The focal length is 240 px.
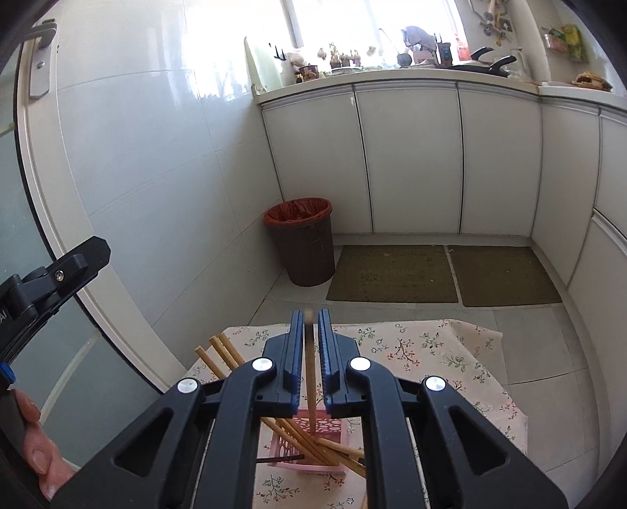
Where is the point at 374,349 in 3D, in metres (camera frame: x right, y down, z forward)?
(0.106, 0.148, 0.368)

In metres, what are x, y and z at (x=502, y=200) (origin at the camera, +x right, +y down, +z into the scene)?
(0.816, -0.248, 0.753)

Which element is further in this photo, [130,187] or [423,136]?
[423,136]

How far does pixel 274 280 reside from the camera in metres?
1.048

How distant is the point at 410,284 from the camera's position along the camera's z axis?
86.1cm

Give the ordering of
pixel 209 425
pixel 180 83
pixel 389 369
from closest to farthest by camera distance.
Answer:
pixel 209 425, pixel 389 369, pixel 180 83

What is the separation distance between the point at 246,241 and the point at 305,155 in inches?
17.10

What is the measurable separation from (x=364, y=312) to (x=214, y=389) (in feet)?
2.539

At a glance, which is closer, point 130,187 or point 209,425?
point 209,425

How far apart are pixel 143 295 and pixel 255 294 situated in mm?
486

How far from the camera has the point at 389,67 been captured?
3.382ft

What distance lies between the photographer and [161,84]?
0.418 meters

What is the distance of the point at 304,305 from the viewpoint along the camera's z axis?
2.936 feet

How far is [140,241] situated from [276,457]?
0.505 meters

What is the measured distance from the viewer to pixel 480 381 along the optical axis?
0.880 feet

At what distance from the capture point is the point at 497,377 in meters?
0.455

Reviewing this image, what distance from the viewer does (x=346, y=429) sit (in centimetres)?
19.8

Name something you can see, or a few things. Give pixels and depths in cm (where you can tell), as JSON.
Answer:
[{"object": "red liner", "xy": [300, 212]}, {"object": "floral tablecloth", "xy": [431, 352], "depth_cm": 33.6}, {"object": "pink perforated basket", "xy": [334, 431], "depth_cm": 23.4}]
